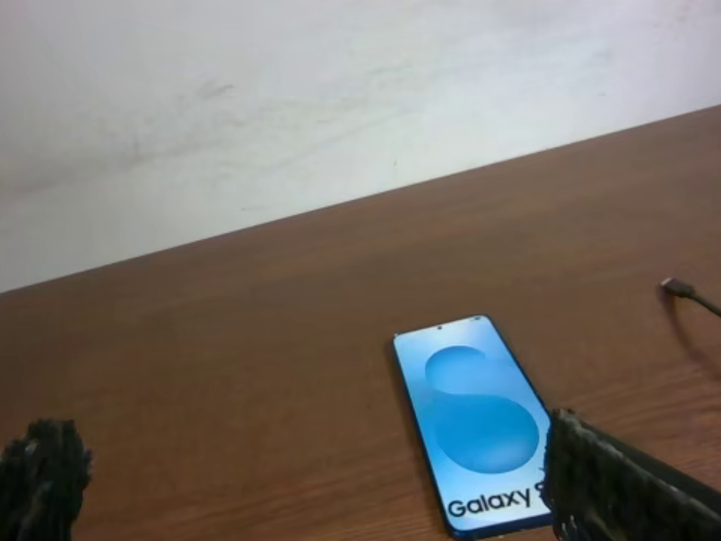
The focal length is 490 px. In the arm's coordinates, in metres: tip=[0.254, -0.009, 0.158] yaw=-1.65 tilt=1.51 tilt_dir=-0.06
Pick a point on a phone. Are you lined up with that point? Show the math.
Phone: pixel (475, 400)
Going straight down, the gripper lands: below the image
Gap right in the image ≈ 0.063 m
Gap up in the image ≈ 0.154 m
Image right, in the arm's axes = (cos(yaw), sin(yaw)) = (cos(-1.65), sin(-1.65)) = (-0.079, -0.997)
Image up, in the arm's axes = (-sin(yaw), cos(yaw)) = (0.997, -0.079)
Move = gap right * image right + gap up * image up = 0.063 * (-0.079, -0.997) + 0.154 * (0.997, -0.079) = (0.149, -0.075) m
New position = tip + move = (0.254, -0.009) + (0.149, -0.075) = (0.403, -0.084) m
Length of the move = sqrt(0.149^2 + (-0.075)^2) = 0.167 m
Lined up (within 0.02 m)? 0.167 >= 0.02, so no
